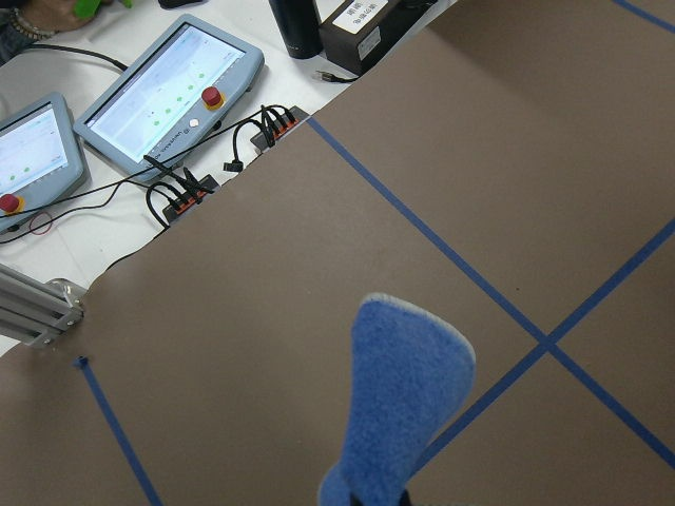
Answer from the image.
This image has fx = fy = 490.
Operator: does the camera sit more than 80 cm from point (614, 387)
[A] Yes [B] No
Robot: B
Operator: depth from camera for point (322, 192)
[A] 59.6 cm [B] 15.3 cm [C] 30.1 cm
Robot: A
Operator: From the camera's point of view, is point (231, 334) or point (527, 490) farther away?
[A] point (527, 490) [B] point (231, 334)
Robot: B
Operator: Where along the depth axis is point (168, 346), counting from the camera?
[A] 32.5 cm [B] 19.1 cm [C] 55.4 cm
Robot: C
